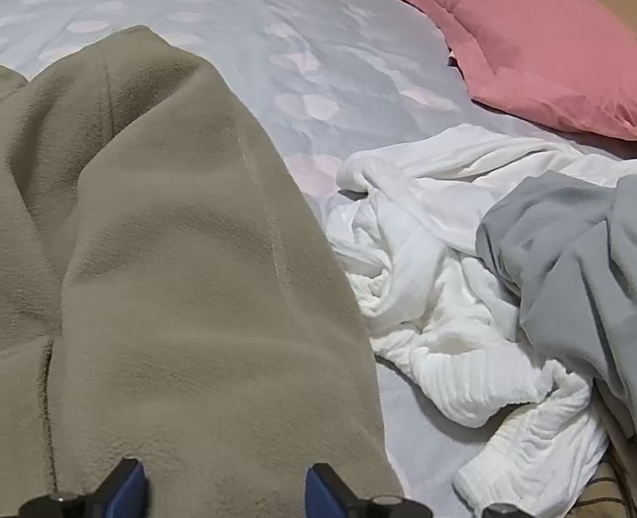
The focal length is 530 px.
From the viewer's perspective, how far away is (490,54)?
793 millimetres

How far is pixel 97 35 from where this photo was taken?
733 mm

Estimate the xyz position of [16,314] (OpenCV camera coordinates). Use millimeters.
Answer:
(-160, 26, 249)

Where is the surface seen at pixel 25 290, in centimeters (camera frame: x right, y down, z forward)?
(-15.5, 1.3, 25.1)

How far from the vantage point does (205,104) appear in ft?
1.187

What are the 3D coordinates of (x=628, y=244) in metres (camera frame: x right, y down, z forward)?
(0.168, -0.014, 0.251)

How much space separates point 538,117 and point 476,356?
526 mm

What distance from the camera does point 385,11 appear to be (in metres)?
1.043

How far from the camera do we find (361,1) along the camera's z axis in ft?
3.576

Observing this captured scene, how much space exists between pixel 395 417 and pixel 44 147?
0.933 feet

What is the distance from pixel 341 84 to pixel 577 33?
1.505 ft

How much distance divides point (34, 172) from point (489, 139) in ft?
1.416

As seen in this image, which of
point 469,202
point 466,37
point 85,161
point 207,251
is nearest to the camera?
point 207,251

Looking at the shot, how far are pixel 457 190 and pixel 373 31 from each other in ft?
1.993

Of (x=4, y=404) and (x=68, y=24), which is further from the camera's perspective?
(x=68, y=24)

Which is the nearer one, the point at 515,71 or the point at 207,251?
the point at 207,251

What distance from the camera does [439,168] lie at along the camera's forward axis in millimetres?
487

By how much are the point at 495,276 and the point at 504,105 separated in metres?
0.461

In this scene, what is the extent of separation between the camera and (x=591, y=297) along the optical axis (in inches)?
10.04

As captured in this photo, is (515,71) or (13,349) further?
(515,71)

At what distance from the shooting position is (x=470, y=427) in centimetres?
28.9

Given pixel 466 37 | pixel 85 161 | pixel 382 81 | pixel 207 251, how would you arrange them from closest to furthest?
pixel 207 251 < pixel 85 161 < pixel 382 81 < pixel 466 37

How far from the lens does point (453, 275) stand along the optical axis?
33.5cm
